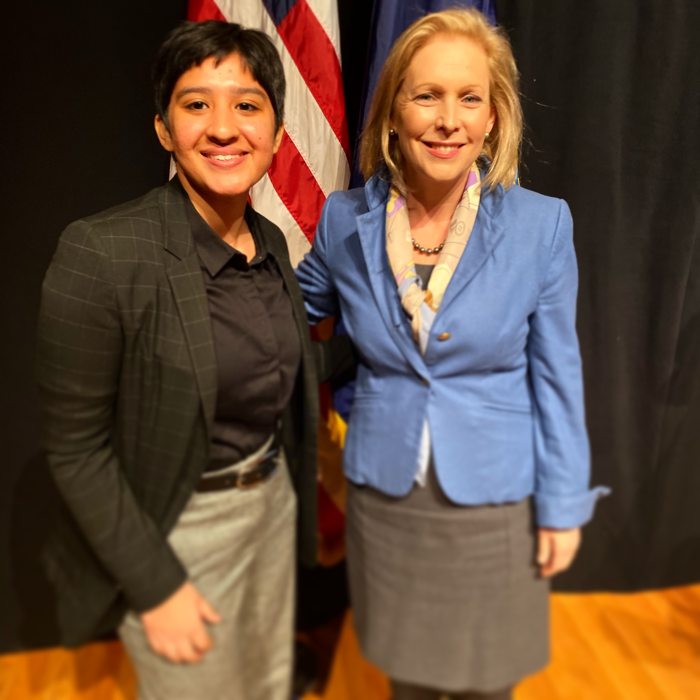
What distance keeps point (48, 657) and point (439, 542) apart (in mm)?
1313

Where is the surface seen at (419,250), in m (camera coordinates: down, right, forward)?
(-0.20, 0.14, 1.07)

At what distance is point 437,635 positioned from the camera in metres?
1.10

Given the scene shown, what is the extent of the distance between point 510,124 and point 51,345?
932 mm

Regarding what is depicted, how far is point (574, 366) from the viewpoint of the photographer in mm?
1028

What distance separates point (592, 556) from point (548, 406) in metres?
1.05

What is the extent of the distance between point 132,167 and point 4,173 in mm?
281

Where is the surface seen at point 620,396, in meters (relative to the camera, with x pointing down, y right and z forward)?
(0.14, 0.81, 1.58)

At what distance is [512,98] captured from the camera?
1.05 meters

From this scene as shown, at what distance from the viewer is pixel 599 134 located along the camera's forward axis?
1.32 m

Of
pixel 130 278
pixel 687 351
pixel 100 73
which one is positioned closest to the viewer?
pixel 130 278

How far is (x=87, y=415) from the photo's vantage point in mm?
860

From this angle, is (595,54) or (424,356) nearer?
(424,356)

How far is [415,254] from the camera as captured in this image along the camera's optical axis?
3.51 feet

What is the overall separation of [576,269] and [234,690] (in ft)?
3.49

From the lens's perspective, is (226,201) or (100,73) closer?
(226,201)

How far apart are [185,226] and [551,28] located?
1067mm

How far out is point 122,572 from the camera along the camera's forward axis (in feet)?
2.92

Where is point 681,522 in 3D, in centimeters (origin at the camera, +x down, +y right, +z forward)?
(58, 112, 179)

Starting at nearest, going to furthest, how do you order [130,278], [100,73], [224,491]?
1. [130,278]
2. [224,491]
3. [100,73]

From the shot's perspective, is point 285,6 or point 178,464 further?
point 285,6

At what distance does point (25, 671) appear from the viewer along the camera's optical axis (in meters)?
1.54

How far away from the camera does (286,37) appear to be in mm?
1279
